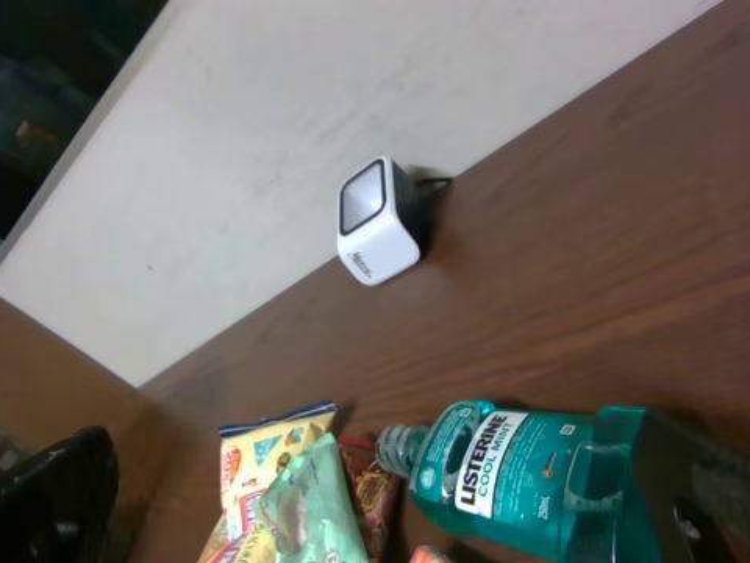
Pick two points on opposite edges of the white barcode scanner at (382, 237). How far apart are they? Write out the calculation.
Physical size ≈ 14.1 cm
Opposite edges: (382, 157), (382, 282)
Size in the image = 282 − 157 = 125 px
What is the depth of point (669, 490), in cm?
8.1
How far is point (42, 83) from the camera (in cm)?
71.4
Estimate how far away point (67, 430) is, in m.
0.945
